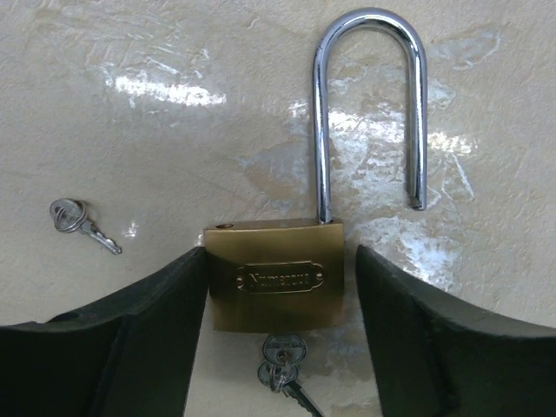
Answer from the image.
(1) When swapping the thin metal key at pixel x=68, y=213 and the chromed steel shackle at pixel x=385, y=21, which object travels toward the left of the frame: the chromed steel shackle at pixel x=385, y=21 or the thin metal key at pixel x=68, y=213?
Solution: the chromed steel shackle
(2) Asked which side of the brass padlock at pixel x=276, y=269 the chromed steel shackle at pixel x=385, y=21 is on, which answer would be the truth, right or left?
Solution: right
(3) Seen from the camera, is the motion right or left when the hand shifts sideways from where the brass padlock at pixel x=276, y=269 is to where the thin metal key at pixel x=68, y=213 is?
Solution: left
